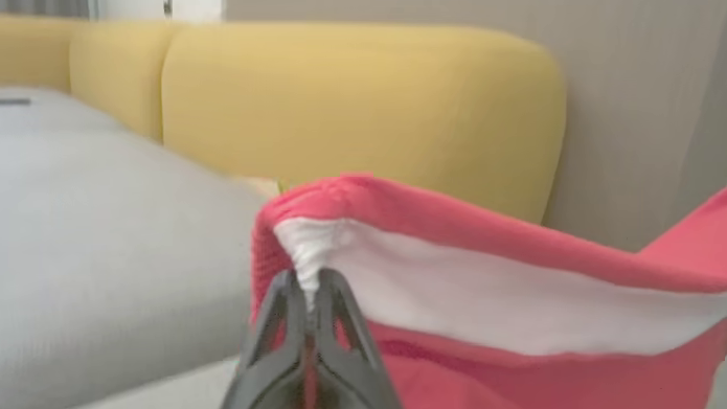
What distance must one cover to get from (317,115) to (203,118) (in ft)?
1.672

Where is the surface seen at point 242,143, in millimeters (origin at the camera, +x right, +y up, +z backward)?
(-280, 140, -1170)

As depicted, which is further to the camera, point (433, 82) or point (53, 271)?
point (433, 82)

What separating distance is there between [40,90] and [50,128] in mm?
992

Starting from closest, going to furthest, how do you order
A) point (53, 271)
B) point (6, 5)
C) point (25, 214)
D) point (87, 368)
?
point (87, 368)
point (53, 271)
point (25, 214)
point (6, 5)

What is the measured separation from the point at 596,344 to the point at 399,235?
3.57 inches

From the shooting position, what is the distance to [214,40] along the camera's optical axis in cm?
130.5

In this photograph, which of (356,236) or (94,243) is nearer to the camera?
(356,236)

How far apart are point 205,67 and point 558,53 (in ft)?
2.696

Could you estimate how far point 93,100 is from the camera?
6.851 feet

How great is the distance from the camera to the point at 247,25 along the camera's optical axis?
4.126 ft

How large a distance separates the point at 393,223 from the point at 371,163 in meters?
0.728

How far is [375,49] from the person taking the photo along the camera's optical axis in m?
0.864

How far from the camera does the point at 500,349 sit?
0.485 feet

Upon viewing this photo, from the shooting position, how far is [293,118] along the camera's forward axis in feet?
3.300

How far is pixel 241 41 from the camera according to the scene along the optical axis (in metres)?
1.201

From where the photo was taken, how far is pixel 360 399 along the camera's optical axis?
7.3 centimetres

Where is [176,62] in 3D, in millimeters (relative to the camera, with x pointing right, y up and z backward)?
(-537, 409, -1445)

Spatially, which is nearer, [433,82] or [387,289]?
[387,289]

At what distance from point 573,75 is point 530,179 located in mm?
199

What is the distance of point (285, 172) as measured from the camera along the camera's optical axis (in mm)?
1036

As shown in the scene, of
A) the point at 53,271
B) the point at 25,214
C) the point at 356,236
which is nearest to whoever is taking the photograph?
the point at 356,236

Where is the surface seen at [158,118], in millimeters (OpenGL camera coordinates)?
(-655, 276, -1596)
